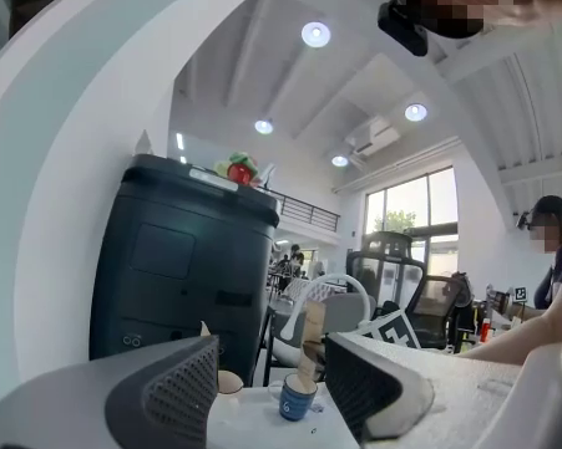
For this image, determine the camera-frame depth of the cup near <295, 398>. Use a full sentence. The scene depth at the cup near <295, 398> is 30.2 cm.
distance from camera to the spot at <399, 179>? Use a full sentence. The scene depth at the spot at <399, 179> is 535.1 cm.
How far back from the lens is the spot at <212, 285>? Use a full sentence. Relative to the camera, the spot at <212, 285> sits at a depth of 48.0 cm.
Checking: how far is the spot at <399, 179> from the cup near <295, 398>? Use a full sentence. distance from the spot at <399, 179> to the cup near <295, 398> is roughly 650.9 cm
